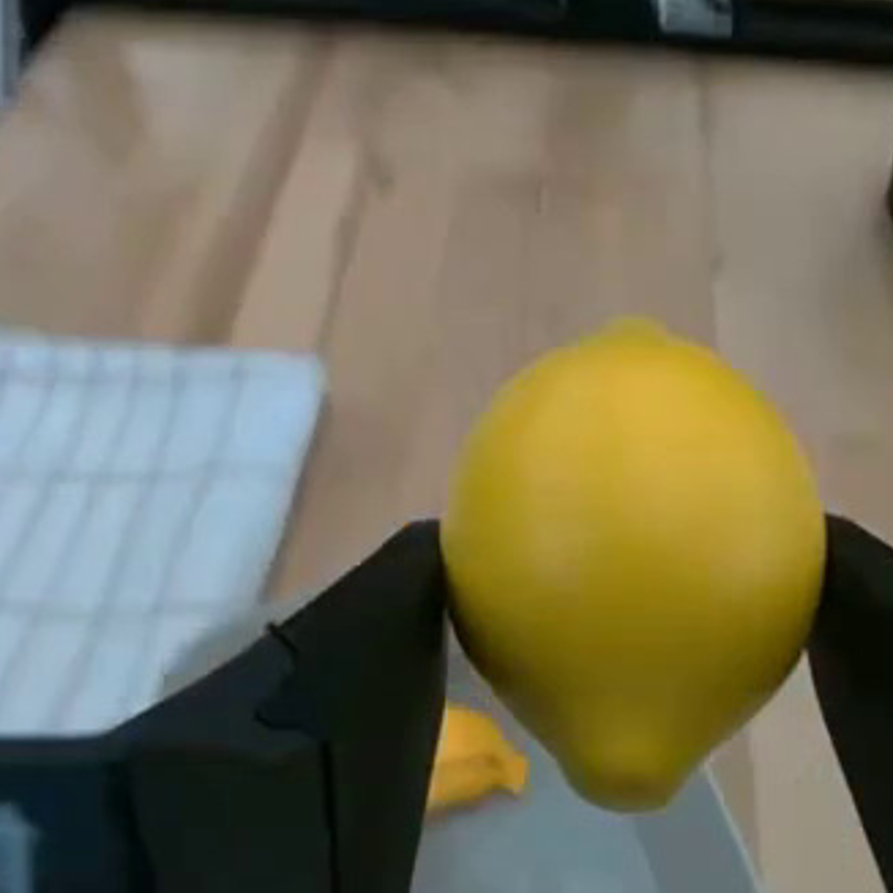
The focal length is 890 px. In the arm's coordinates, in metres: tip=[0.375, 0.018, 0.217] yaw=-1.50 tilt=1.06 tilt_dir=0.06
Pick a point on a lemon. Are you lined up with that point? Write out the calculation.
Lemon: at (634, 561)
Going straight down, the gripper lands at: (626, 557)
Offset right in the image ~ -0.003 m
Offset up in the image ~ -0.015 m
Image right, in the arm's axes = (cos(yaw), sin(yaw)) = (cos(-1.50), sin(-1.50)) = (0.071, -0.997)
Image up, in the arm's axes = (-sin(yaw), cos(yaw)) = (0.997, 0.071)
Move = offset right * image right + offset up * image up = -0.003 * (0.071, -0.997) + (-0.015) * (0.997, 0.071) = (-0.015, 0.002) m
Goal = tip + move = (0.375, 0.018) + (-0.015, 0.002) = (0.360, 0.020) m
Length of the move = sqrt((-0.015)**2 + 0.002**2) = 0.015 m
Lined up (within 0.02 m)? 0.015 < 0.02, so yes
